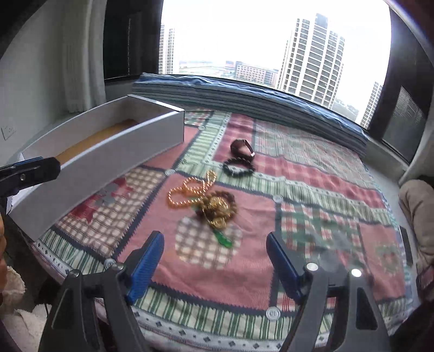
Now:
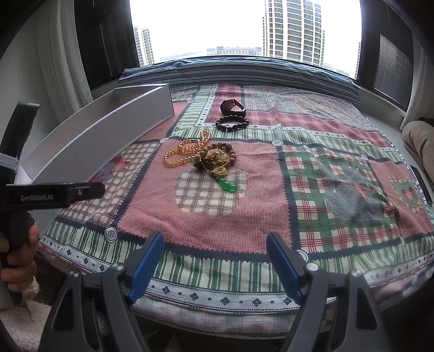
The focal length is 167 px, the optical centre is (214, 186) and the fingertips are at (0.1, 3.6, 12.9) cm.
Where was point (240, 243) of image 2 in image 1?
[226, 296]
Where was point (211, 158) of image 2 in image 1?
[213, 208]
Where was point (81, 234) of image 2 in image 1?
[80, 257]
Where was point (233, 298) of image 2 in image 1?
[214, 338]
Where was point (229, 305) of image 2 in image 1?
[210, 342]
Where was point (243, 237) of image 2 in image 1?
[230, 291]
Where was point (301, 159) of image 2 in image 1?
[296, 221]
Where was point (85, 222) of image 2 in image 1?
[85, 245]
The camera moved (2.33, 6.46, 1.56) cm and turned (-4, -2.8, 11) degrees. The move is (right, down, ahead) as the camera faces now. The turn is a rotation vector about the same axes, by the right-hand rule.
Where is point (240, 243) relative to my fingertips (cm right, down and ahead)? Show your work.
Match in image 1: (226, 296)
Lens distortion: too large to triangulate
Estimated depth ≈ 19.0 cm
Right of the camera ≈ 3.1 cm
Down from the camera ≈ 6.7 cm
From the fingertips = (right, down, depth) - fingertips = (3.1, 6.7, 19.0) - (0.1, 3.6, 12.9) = (3.0, 3.1, 6.1) cm
Would closing now pinch that exact spot? no
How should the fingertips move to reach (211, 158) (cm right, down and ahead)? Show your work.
Match in image 1: (213, 208)
Lens distortion: small
Corrected for the turn = (213, 208) rotated by (4, 2.8, -11) degrees = (224, 195)
Disparity in y = 195 - 158 = 37 px
Pixels from centre = 195 - 186 = 9 px
Depth = (focal length × move down - pixels from centre × move ahead) / disparity = (167 × 6.46 - 9 × 1.56) / 37 = (1078.82 - 14.04) / 37 = 1064.78 / 37 = 28.8 cm
Right of the camera ≈ -0.5 cm
Down from the camera ≈ -5.0 cm
From the fingertips = (right, down, depth) - fingertips = (-0.5, -5.0, 28.8) - (0.1, 3.6, 12.9) = (-0.6, -8.6, 15.9) cm
Would closing now pinch that exact spot? no
